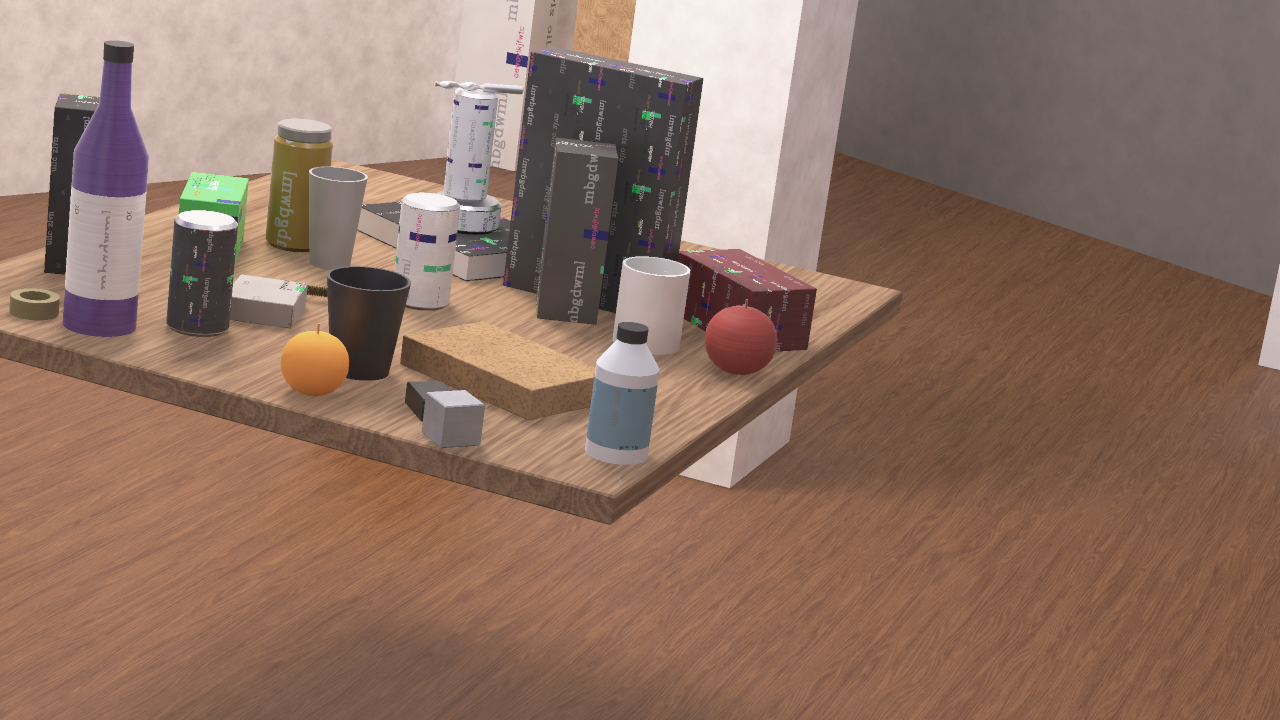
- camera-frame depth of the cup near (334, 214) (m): 3.0
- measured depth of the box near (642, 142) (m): 2.9
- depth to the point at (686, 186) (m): 3.0
